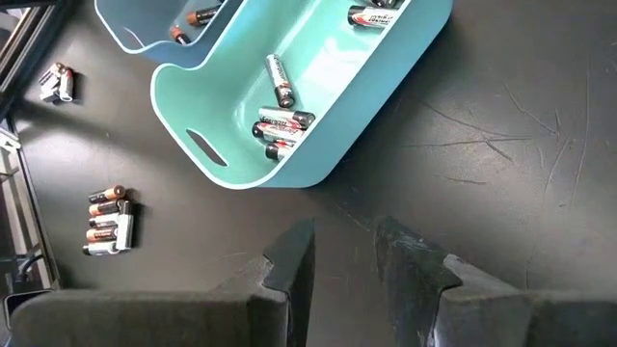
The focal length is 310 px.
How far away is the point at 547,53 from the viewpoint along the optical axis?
18.7 cm

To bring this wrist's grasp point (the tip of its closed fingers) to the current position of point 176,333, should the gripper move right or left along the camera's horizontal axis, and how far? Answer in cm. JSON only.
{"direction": "left", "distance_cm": 2.7}

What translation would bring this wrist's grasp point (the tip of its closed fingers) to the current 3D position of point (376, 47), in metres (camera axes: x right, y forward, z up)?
(0.021, 0.045, 0.082)

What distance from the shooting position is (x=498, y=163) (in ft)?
0.614

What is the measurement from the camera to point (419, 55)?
21.4cm

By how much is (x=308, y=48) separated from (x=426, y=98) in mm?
111

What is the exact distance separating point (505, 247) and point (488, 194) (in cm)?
3.2

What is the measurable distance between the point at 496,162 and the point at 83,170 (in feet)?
1.533

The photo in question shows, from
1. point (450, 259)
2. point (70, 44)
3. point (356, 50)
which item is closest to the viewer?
point (450, 259)

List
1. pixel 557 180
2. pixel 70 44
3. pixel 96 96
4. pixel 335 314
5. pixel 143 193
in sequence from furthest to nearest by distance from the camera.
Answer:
1. pixel 70 44
2. pixel 96 96
3. pixel 143 193
4. pixel 335 314
5. pixel 557 180

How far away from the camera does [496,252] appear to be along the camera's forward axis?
0.179 meters

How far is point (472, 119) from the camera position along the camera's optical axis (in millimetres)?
199

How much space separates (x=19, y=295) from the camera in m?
0.336

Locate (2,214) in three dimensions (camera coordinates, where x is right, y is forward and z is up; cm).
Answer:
(-48.5, 48.7, -5.9)

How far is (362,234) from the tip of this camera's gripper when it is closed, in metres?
0.114

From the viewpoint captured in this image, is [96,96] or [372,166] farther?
[96,96]

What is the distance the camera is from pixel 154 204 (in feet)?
1.073

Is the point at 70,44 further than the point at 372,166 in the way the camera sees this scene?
Yes

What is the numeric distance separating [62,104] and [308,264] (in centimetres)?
56.8

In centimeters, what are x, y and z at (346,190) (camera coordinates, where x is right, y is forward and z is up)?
(2.6, 23.0, -1.0)

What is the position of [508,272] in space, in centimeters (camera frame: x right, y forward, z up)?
(11.0, 17.4, -5.4)

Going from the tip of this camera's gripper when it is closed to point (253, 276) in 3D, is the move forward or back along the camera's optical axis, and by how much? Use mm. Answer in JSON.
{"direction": "back", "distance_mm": 45}

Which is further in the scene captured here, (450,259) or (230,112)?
(230,112)

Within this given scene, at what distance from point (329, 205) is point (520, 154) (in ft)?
0.413

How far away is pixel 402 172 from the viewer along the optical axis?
21.3 centimetres

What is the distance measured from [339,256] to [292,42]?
0.607 ft

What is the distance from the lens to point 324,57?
0.849 feet
